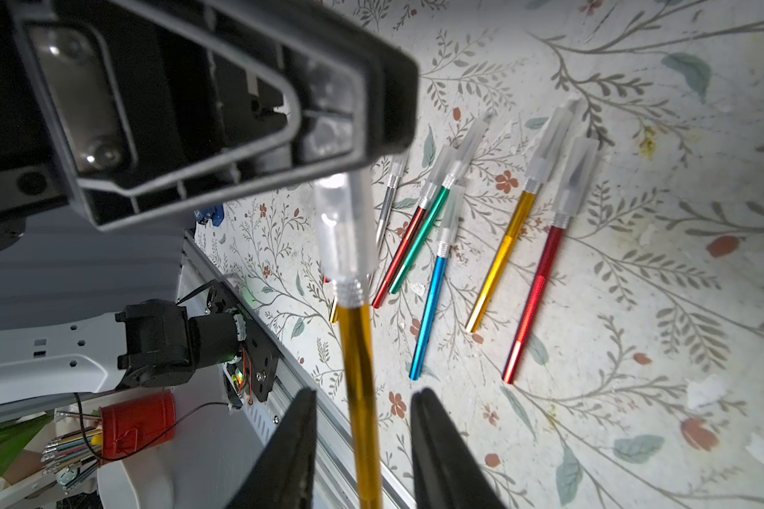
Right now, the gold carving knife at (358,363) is 2.2 centimeters from the gripper tips.
